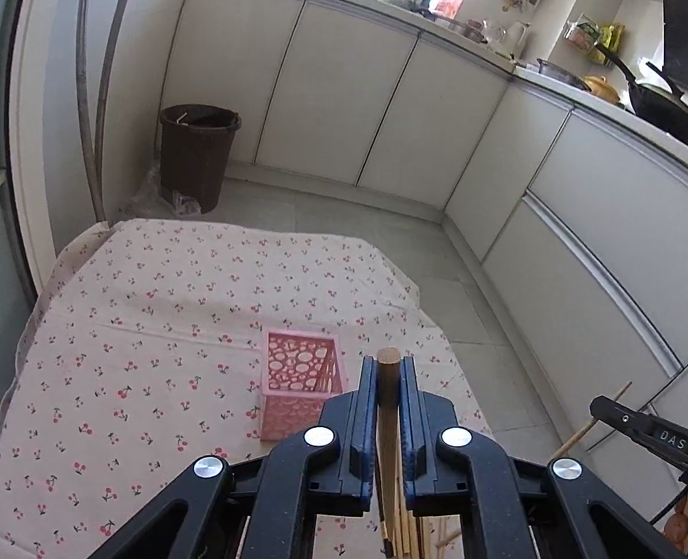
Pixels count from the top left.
What is the depth value of point (509, 172)? Use cm.
Answer: 107.5cm
Camera-wise, point (364, 167) or point (299, 56), which is closer?
Answer: point (299, 56)
Which is farther from the spot the photo was taken from, point (422, 202) or point (596, 203)?
Answer: point (422, 202)
How far does point (138, 358) lie from the point of view of this shot? Use cm.
Answer: 36.3cm
For this image, determine the depth of point (524, 239). Use cm.
Answer: 97.8cm
